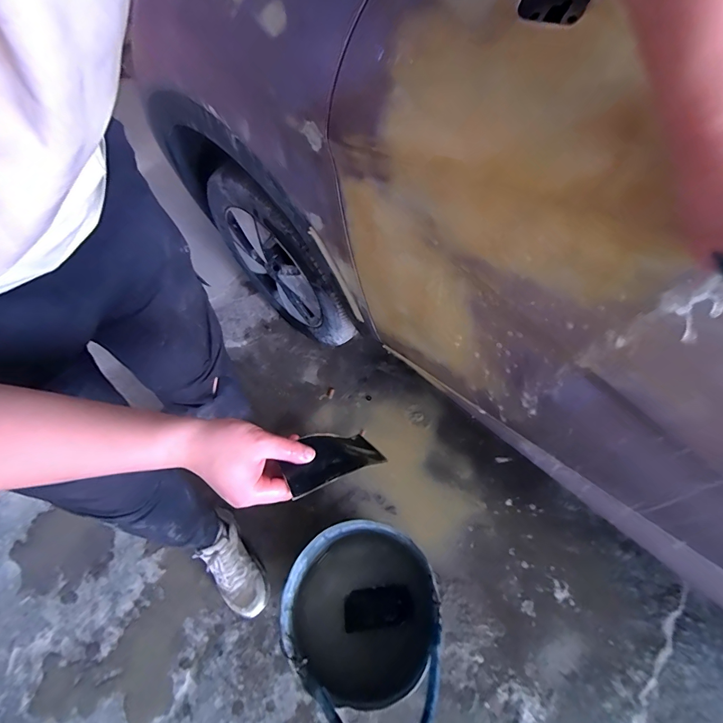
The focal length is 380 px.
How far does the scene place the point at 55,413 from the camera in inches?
14.38

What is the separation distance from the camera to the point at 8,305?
0.439 meters

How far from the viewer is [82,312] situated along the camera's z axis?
0.515 metres

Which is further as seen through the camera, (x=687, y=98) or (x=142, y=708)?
(x=142, y=708)

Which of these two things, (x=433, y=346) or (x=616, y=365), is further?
(x=433, y=346)

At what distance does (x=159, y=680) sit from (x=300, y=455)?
936mm

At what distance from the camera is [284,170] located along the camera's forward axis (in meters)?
0.684

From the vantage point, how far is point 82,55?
21.5 centimetres

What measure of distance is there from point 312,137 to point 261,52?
0.498 ft

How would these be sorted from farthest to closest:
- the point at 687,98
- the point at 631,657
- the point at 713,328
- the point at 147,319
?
the point at 631,657 → the point at 147,319 → the point at 713,328 → the point at 687,98

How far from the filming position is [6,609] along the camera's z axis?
108.2 cm

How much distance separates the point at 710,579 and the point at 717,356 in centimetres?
52.4

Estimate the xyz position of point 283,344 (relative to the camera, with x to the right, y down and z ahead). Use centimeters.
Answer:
(-29.6, -6.6, 148.0)

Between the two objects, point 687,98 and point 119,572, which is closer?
point 687,98

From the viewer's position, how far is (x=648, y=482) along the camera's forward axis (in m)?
0.554

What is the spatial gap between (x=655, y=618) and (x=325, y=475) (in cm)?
101.1

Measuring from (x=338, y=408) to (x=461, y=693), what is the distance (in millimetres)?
793

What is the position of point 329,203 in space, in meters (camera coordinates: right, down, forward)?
(-0.054, -0.270, 0.651)

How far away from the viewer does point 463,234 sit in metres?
0.472

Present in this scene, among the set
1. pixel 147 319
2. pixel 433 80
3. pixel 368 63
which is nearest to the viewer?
pixel 433 80

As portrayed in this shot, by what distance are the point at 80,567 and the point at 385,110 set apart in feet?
4.520

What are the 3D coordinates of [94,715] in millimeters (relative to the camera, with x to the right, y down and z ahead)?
(-623, 828, 936)

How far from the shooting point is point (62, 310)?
0.492m
